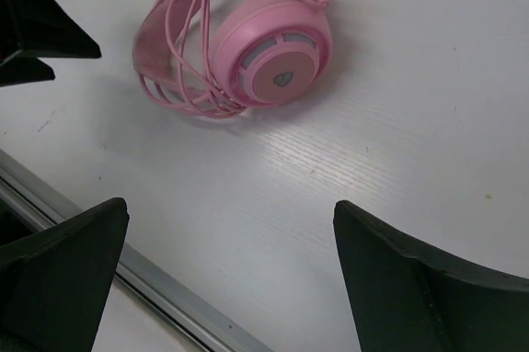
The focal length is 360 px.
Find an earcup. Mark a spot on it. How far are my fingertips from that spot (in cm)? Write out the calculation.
Where the fingertips would meet: at (228, 207), depth ≈ 14.9 cm
Earcup: at (270, 49), depth ≈ 27.2 cm
Forward = object depth − fingertip depth = 27.2 − 14.9 = 12.3 cm
Right of the fingertips ≈ 2.6 cm
Down from the fingertips ≈ -10.3 cm
Straight-line distance = √(forward² + right² + down²) = √(12.3² + 2.6² + (-10.3)²) = 16.3 cm
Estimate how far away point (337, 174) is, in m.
0.318
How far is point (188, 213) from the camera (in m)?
0.376
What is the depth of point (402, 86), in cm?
30.8
